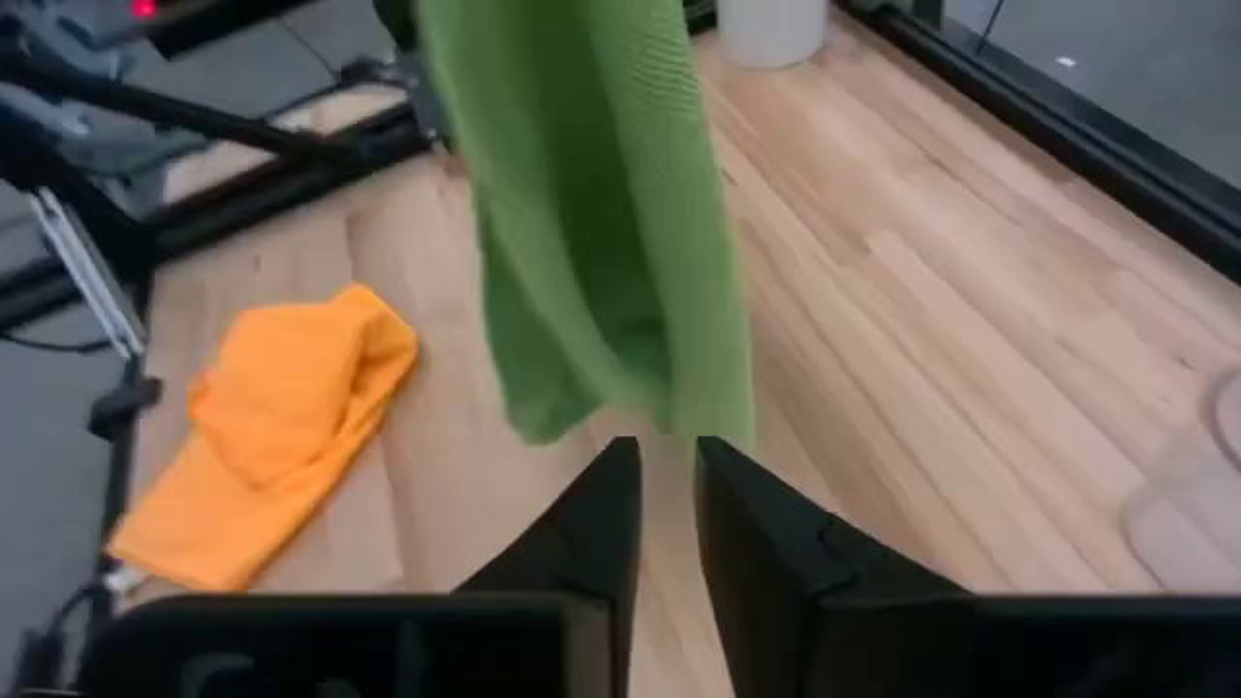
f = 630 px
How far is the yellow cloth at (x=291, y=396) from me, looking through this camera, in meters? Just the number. 0.439
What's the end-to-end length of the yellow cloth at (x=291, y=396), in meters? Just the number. 0.242
